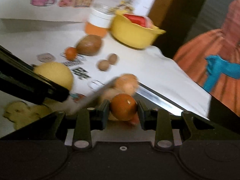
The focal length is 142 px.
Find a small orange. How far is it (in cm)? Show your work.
Position in the image: (123, 106)
Opposite edges: (123, 93), (123, 121)
Apparent size = 121 - 93 = 28 px
Physical size ≈ 3.0 cm
Distance from the camera = focal length · physical size / apparent size = 142 · 3.0 / 28 = 15.2 cm
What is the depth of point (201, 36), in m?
0.700
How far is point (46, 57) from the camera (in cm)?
27.5
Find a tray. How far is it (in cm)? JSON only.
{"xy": [158, 99], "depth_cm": 29.5}
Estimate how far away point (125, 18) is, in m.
0.442
